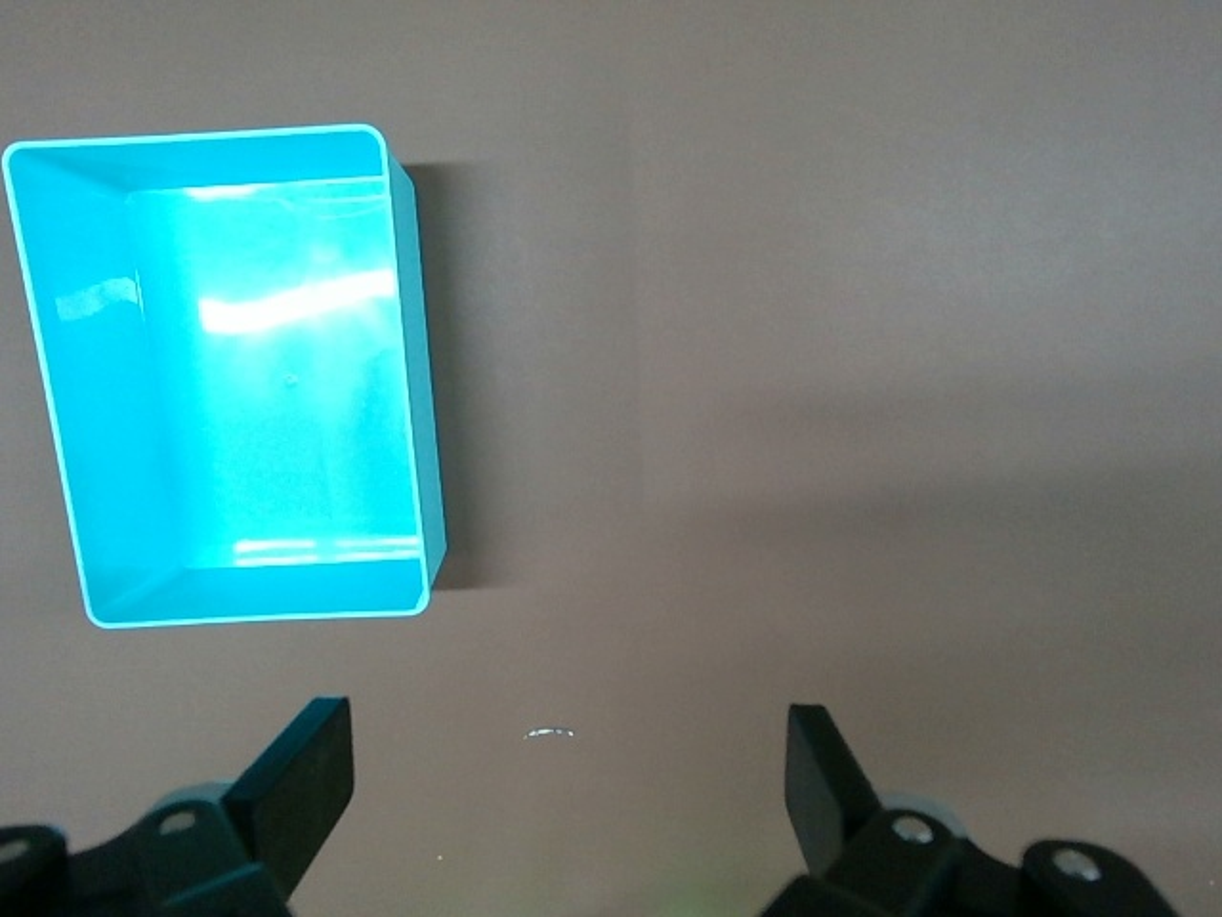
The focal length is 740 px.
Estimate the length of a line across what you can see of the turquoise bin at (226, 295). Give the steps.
True span ≈ 32.3 cm
Edge pixels: (205, 135), (248, 620)
Span in the image = √((248 - 205)² + (620 - 135)²) = 487 px
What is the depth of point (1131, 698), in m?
0.638
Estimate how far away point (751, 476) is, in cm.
60.0
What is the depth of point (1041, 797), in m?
0.655
